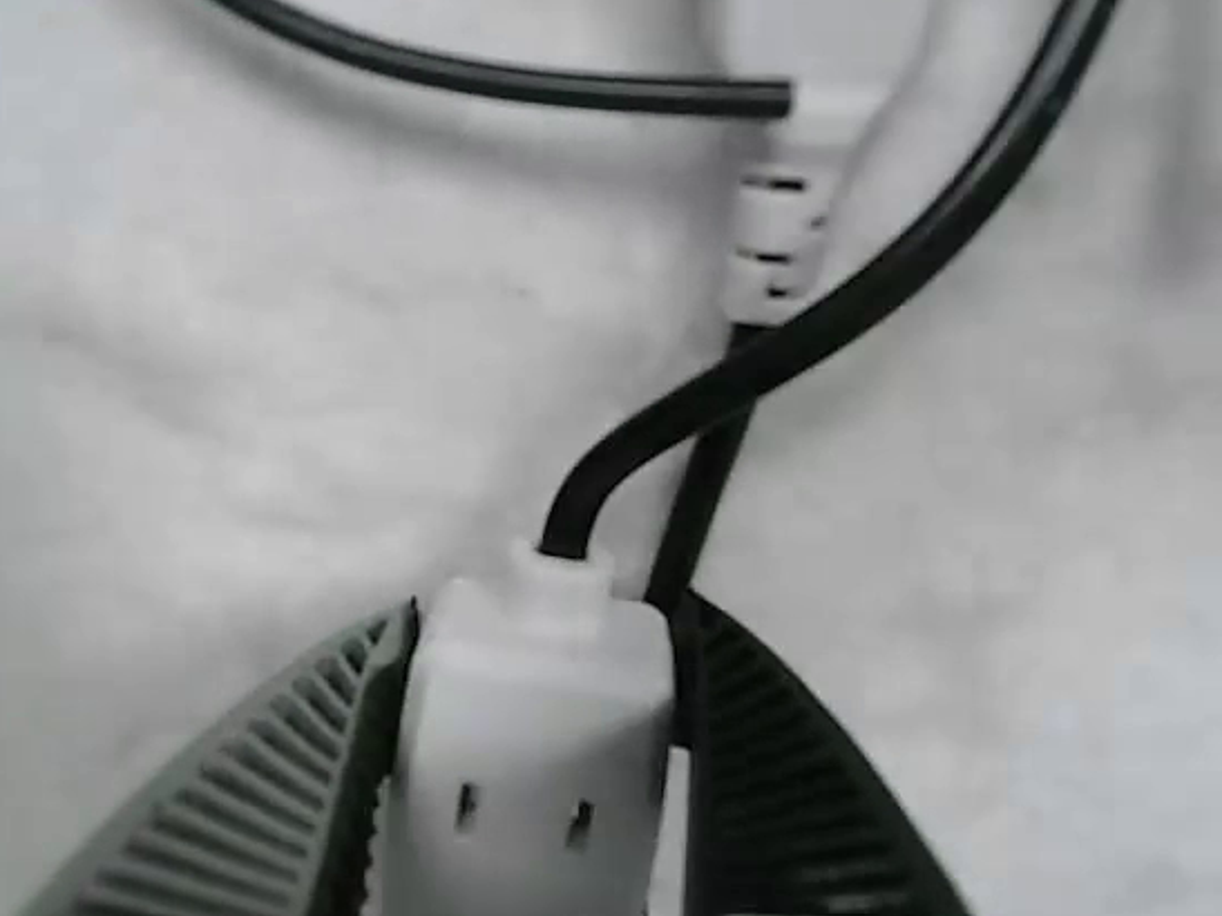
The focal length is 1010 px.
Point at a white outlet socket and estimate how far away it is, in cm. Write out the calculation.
Pixel: (526, 776)
Endpoints: (396, 757), (659, 796)
Size in pixels = √((659 − 396)² + (796 − 757)²) = 266 px
Actual size ≈ 2.7 cm
Depth = focal length × actual size ÷ size in pixels = 1010 × 2.7 ÷ 266 = 10.3 cm
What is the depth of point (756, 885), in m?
0.08
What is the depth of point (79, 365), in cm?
12.1
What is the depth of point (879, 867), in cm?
7.9
